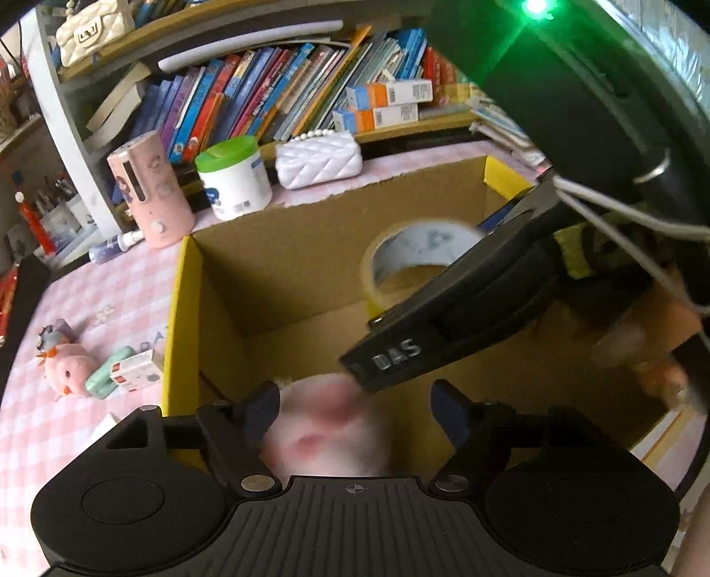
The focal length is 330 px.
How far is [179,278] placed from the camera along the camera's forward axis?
173 mm

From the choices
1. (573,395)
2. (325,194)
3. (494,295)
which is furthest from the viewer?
(325,194)

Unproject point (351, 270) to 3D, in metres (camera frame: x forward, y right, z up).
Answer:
(0.269, -0.004, 0.029)

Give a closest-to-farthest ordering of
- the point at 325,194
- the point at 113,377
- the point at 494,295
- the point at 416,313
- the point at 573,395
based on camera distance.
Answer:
1. the point at 494,295
2. the point at 416,313
3. the point at 573,395
4. the point at 113,377
5. the point at 325,194

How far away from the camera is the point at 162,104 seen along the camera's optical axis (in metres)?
0.42

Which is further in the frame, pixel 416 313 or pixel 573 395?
pixel 573 395

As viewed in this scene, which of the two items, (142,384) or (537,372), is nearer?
(537,372)

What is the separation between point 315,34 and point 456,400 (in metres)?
0.59

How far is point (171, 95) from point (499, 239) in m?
0.58

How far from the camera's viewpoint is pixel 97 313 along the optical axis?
1.170ft

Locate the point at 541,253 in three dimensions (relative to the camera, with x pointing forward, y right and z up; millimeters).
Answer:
(93, 59, 17)

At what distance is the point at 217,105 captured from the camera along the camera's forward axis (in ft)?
1.48

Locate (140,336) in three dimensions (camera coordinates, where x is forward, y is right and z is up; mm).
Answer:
(313, -241, -34)

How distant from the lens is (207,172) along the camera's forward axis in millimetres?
385

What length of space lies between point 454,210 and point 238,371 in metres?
0.21

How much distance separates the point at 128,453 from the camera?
6.1 centimetres

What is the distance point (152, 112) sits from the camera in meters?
0.42

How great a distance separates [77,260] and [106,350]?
1.176 feet

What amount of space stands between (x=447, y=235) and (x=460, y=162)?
6.5cm

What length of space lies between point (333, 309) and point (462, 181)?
15.5 centimetres

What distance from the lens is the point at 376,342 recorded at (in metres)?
0.15

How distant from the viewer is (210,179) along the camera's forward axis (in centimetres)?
39.1

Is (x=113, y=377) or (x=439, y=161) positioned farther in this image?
(x=439, y=161)
